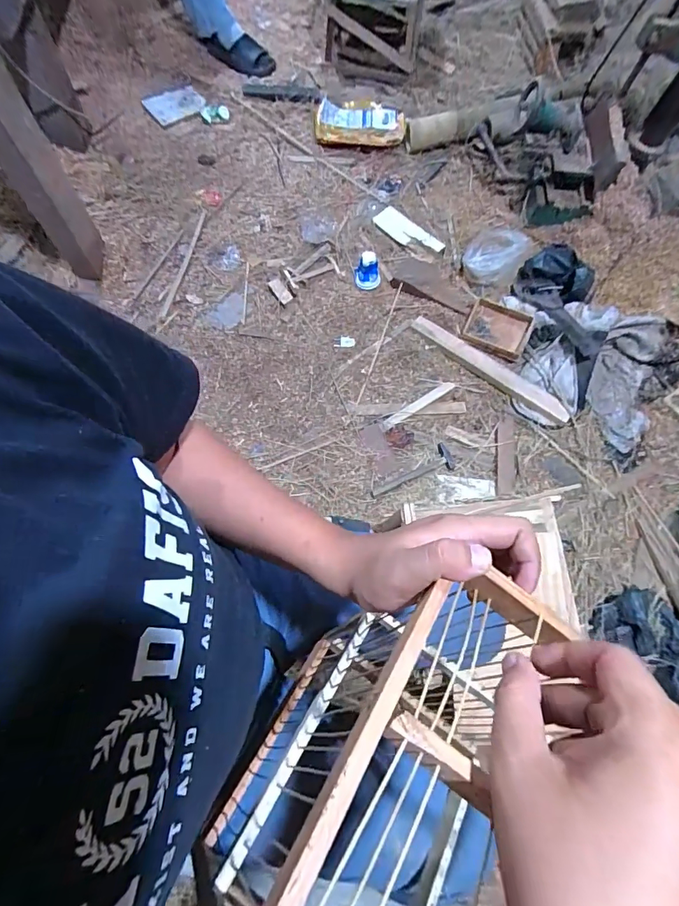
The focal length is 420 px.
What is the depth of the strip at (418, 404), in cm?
107.4
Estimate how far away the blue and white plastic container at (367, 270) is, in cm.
115.0
